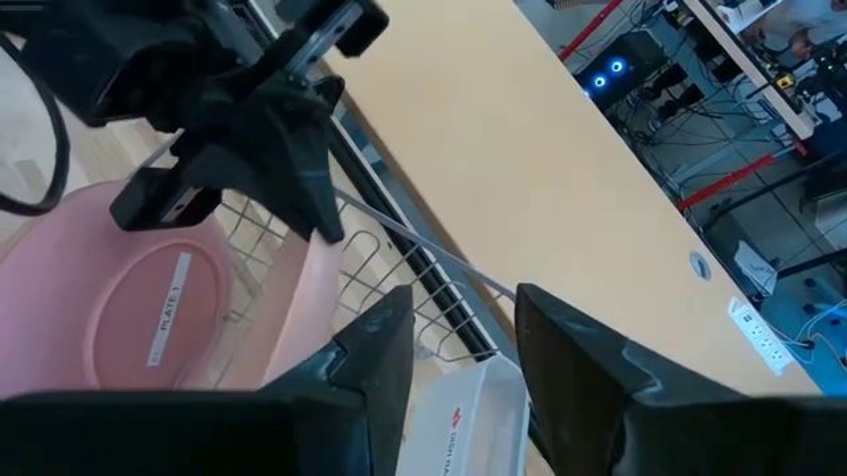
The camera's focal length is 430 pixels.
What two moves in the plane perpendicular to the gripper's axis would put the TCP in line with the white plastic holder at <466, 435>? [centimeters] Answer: right 2.5 / down 21.0
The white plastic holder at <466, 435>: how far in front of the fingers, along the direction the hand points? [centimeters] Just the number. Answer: 16.4
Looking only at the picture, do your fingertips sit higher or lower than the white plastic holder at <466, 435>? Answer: higher
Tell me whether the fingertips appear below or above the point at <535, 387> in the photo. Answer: above
